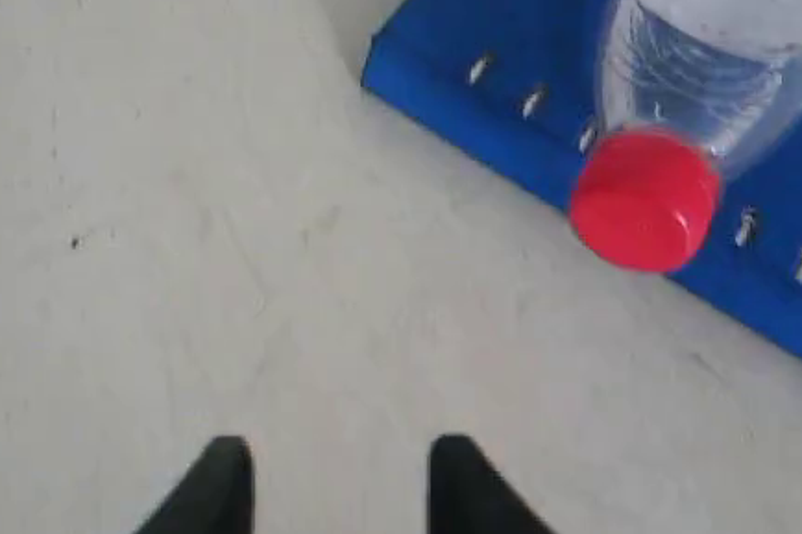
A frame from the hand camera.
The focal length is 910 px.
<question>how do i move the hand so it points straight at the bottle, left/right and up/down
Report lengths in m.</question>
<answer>right: 0.106 and up: 0.046</answer>
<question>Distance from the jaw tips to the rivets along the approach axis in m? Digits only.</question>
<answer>0.149</answer>
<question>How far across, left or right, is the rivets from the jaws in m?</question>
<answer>right: 0.116</answer>
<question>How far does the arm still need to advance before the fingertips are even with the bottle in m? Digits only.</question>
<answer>0.154</answer>
